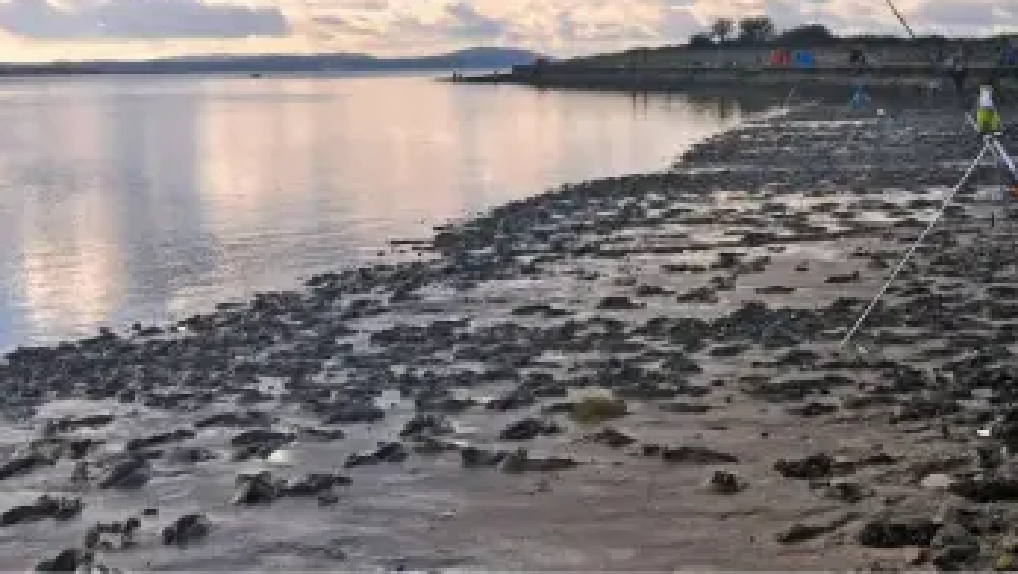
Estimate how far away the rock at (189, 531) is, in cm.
960.9
